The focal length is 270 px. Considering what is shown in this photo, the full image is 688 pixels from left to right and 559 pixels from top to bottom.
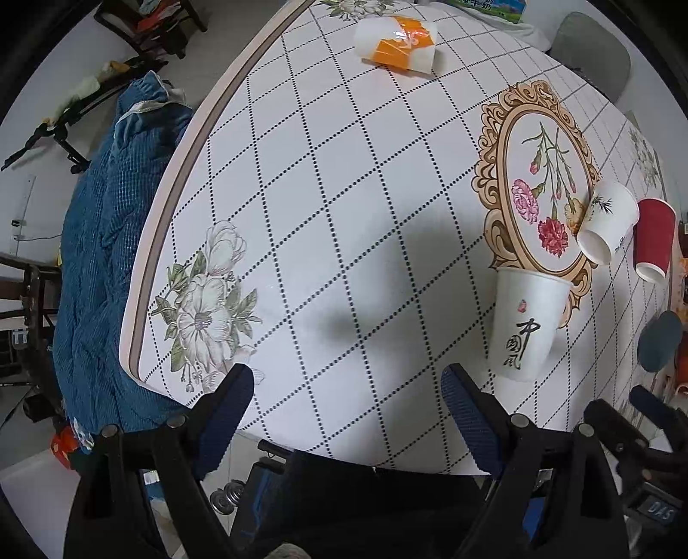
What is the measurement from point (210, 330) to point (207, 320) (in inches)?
0.45

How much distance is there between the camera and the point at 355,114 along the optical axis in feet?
0.793

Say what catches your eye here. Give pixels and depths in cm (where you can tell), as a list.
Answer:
- table (301, 215): 24.3 cm
- red ribbed cup (653, 239)
- blue quilted cloth (107, 258)
- orange-and-white cup (397, 43)
- dark teal cup (660, 339)

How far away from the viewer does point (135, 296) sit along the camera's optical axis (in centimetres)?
25.1

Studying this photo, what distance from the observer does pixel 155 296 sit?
249mm

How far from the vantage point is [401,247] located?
0.780ft

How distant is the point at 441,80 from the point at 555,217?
0.220 meters

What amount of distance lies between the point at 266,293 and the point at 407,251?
13.8 cm

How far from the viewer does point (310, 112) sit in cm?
24.4

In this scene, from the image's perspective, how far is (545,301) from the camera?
16.4cm

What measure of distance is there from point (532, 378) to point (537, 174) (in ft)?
0.757

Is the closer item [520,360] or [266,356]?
[520,360]

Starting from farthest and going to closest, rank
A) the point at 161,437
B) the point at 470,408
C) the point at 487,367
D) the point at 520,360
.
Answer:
1. the point at 487,367
2. the point at 520,360
3. the point at 470,408
4. the point at 161,437

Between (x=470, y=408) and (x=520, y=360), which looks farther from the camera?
(x=520, y=360)

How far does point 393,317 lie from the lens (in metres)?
0.237

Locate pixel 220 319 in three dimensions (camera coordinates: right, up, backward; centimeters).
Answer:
(-12.7, -2.7, -24.5)

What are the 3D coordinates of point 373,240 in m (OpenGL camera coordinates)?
(0.025, 0.048, -0.239)

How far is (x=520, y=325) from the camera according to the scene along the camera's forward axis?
17.8 cm
